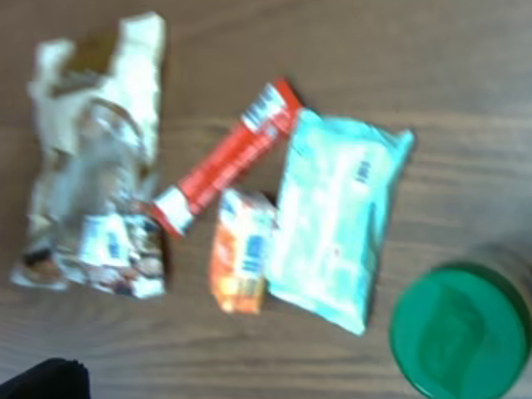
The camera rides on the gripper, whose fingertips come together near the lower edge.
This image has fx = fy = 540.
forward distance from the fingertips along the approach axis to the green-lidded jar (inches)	5.2
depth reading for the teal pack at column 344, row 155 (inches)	13.6
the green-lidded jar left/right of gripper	right
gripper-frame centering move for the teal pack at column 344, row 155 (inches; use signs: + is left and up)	0.1, -2.0
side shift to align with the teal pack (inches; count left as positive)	0.1
